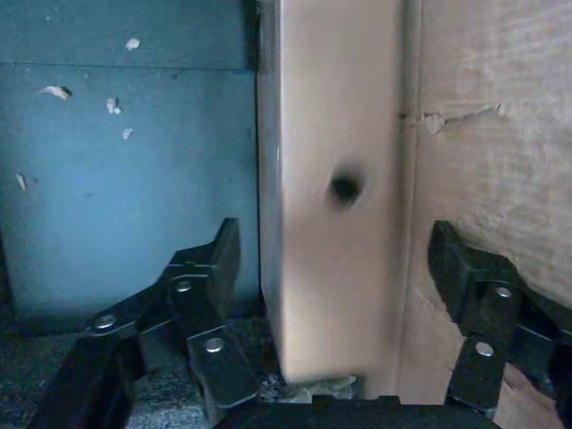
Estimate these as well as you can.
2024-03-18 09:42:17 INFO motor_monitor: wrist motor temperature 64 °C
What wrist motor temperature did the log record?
The log recorded a wrist motor temperature of 64 °C.
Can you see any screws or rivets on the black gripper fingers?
Yes, there are shiny round metal fasteners on the gripper fingers.
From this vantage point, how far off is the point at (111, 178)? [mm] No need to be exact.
267 millimetres
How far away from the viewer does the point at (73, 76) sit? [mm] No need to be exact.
244 millimetres
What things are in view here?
Black gripper fingers, a tan upright box-like object, brown cardboard, a blue-green panel, small pale scraps
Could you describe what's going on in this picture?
A black two-fingered gripper is open in front of a smooth, tan, upright object with a dark round spot on it. To the left is a blue-green surface dotted with small pale scraps, and to the right is a brown cardboard surface with a crease or tear.
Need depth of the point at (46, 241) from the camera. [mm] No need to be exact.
272 millimetres
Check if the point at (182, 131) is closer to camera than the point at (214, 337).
no
